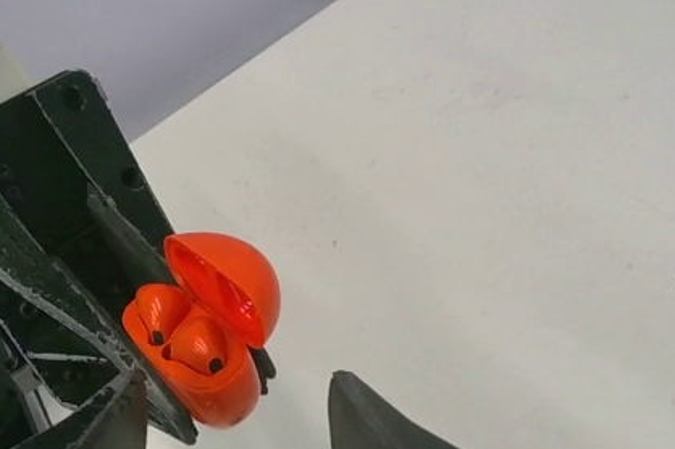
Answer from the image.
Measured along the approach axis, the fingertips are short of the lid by 30 millimetres.
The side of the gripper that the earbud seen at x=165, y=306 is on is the left.
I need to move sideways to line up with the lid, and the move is 5 millimetres to the left.
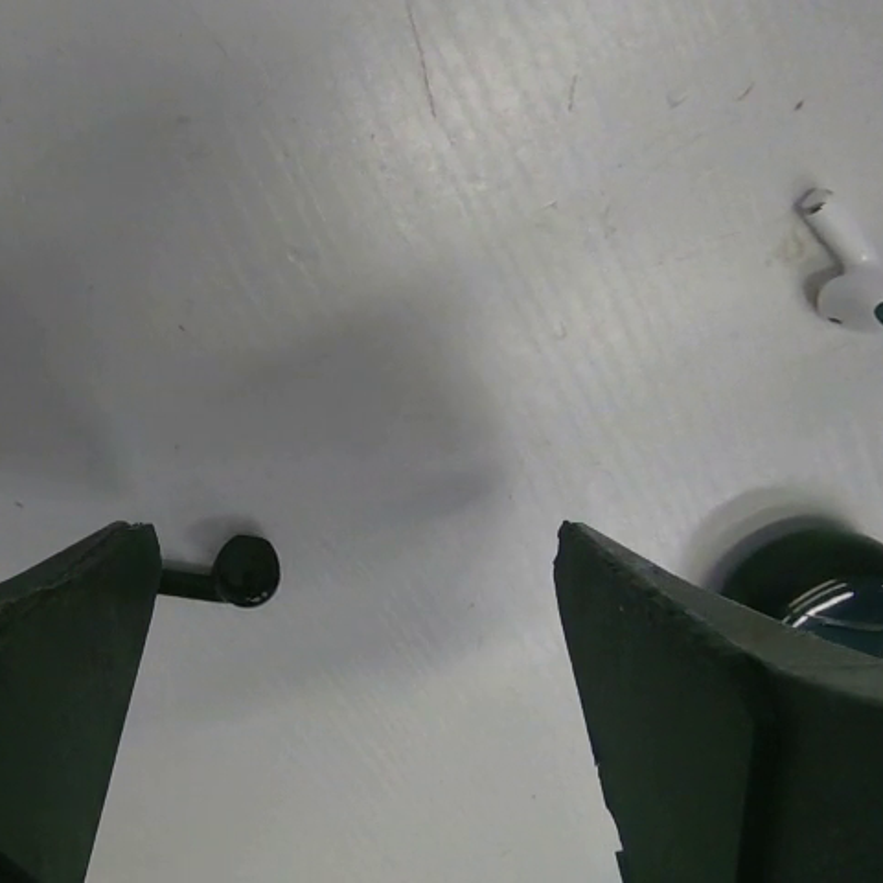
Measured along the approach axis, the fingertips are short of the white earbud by 40 millimetres.
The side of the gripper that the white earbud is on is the right.
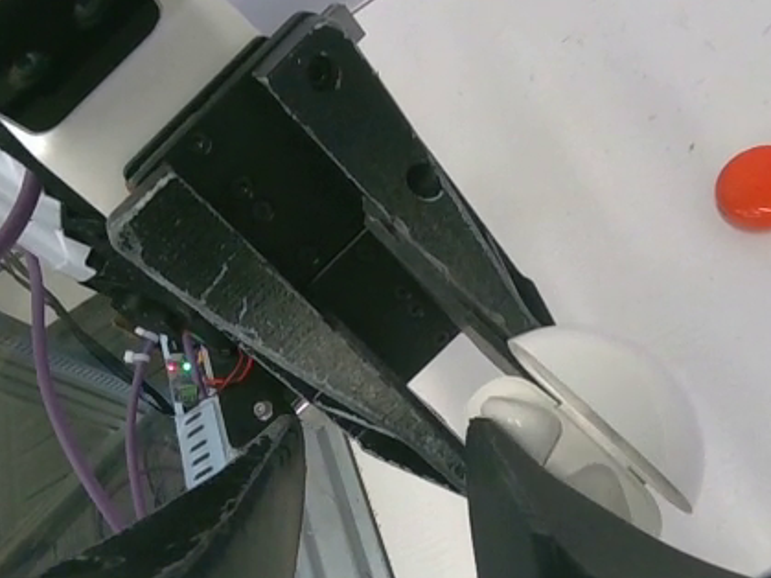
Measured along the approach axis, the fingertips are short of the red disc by 232 millimetres.
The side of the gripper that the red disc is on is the right.
